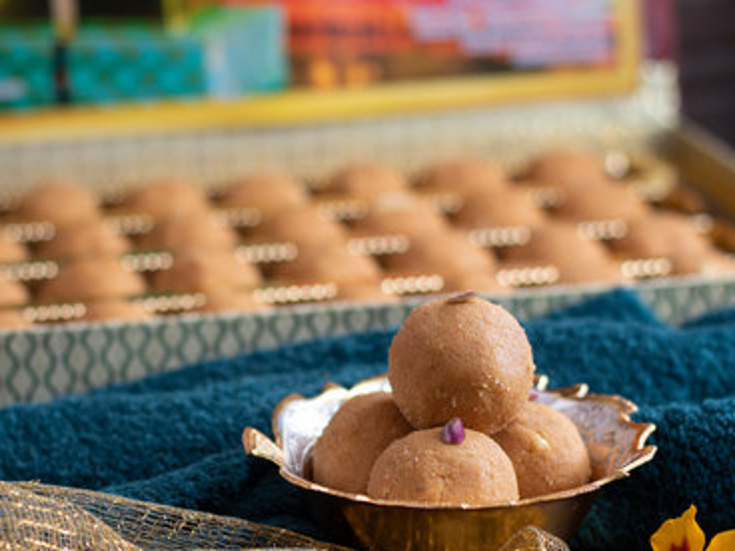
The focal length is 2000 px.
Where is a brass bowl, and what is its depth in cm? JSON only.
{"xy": [452, 522], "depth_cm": 55.0}
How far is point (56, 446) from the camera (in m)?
0.672
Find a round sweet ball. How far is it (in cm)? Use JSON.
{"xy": [444, 472], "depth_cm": 54.9}
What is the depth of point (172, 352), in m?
0.819
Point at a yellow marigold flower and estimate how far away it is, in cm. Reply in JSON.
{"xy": [688, 548], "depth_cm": 54.4}
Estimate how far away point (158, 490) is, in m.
0.633
